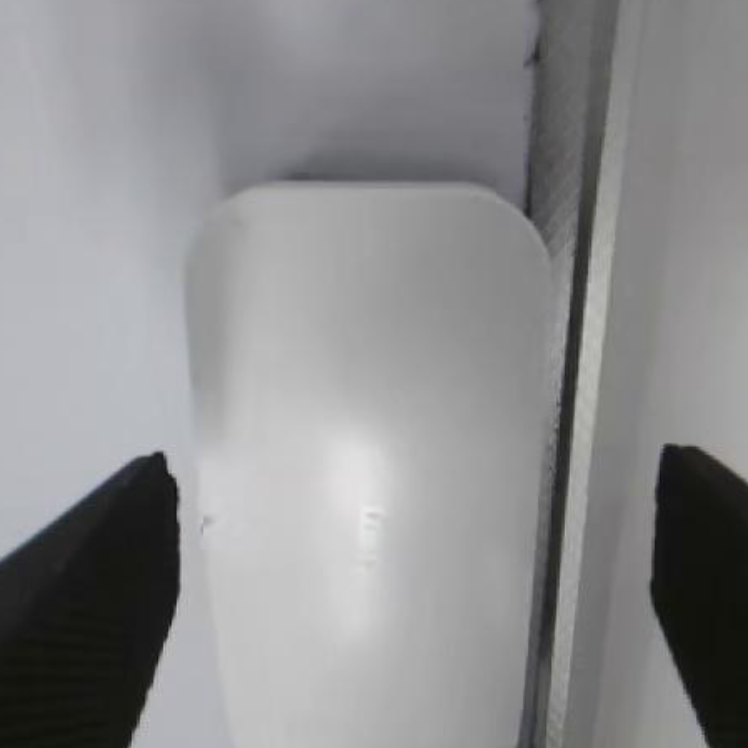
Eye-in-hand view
the frame rail at <575, 382> left-right relation to gripper = right
end effector to the frame rail at <575, 382> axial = 2.0 inches
